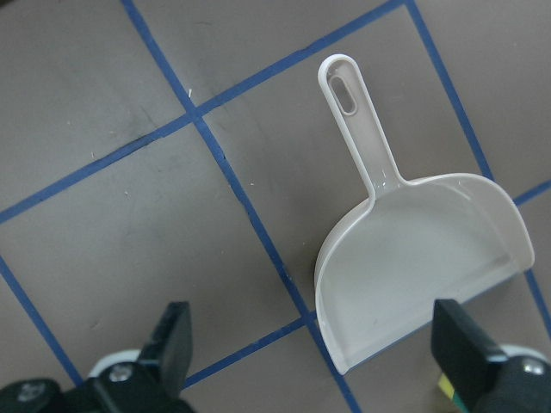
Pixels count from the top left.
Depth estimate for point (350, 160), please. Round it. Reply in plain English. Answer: Seen from the camera, point (350, 160) lies at a depth of 0.41 meters.
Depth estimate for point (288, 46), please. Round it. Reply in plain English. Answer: Seen from the camera, point (288, 46) lies at a depth of 0.39 meters.
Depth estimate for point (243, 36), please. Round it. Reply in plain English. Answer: Seen from the camera, point (243, 36) lies at a depth of 0.38 meters.
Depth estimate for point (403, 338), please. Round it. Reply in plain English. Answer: Seen from the camera, point (403, 338) lies at a depth of 0.44 meters.
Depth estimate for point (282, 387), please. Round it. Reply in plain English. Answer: Seen from the camera, point (282, 387) lies at a depth of 0.43 meters.
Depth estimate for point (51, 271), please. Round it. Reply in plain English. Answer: Seen from the camera, point (51, 271) lies at a depth of 0.40 meters.
